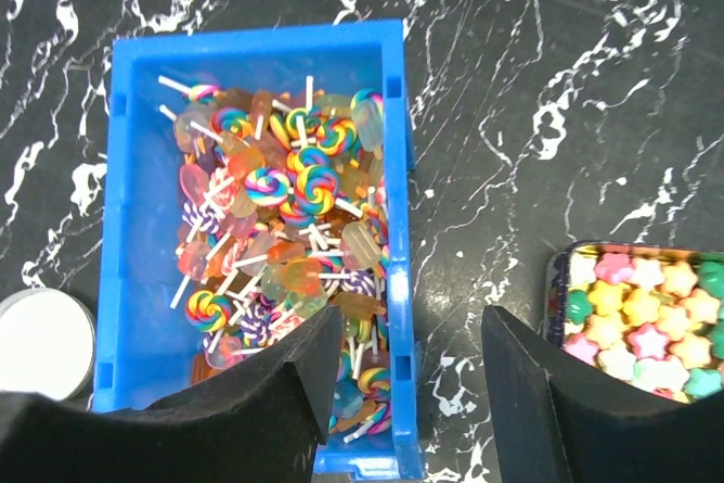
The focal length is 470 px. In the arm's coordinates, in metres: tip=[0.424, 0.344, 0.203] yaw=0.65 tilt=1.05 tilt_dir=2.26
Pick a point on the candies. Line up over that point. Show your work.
Candies: pixel (694, 321)
Where the gripper would land: (430, 329)
Error right in the image ≈ 0.172 m
Error up in the image ≈ 0.002 m
Image right, in the arm's axes = (cos(yaw), sin(yaw)) = (cos(0.65), sin(0.65)) = (0.796, 0.605)
Image up, in the arm's axes = (-sin(yaw), cos(yaw)) = (-0.605, 0.796)
Move = error right * image right + error up * image up = 0.172 * (0.796, 0.605) + 0.002 * (-0.605, 0.796) = (0.136, 0.106) m
New position = tip + move = (0.424, 0.344) + (0.136, 0.106) = (0.560, 0.450) m
Length of the move = sqrt(0.136^2 + 0.106^2) = 0.172 m
Lined up before moving (within 0.02 m)? 0.172 >= 0.02, so no
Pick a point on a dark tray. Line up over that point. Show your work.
Dark tray: pixel (558, 316)
Where the gripper would land: (430, 329)
Error right in the image ≈ 0.078 m
Error up in the image ≈ 0.006 m
Image right, in the arm's axes = (cos(yaw), sin(yaw)) = (cos(0.65), sin(0.65)) = (0.796, 0.605)
Image up, in the arm's axes = (-sin(yaw), cos(yaw)) = (-0.605, 0.796)
Move = error right * image right + error up * image up = 0.078 * (0.796, 0.605) + 0.006 * (-0.605, 0.796) = (0.058, 0.052) m
New position = tip + move = (0.424, 0.344) + (0.058, 0.052) = (0.482, 0.396) m
Length of the move = sqrt(0.058^2 + 0.052^2) = 0.078 m
Lined up before moving (within 0.02 m)? 0.078 >= 0.02, so no
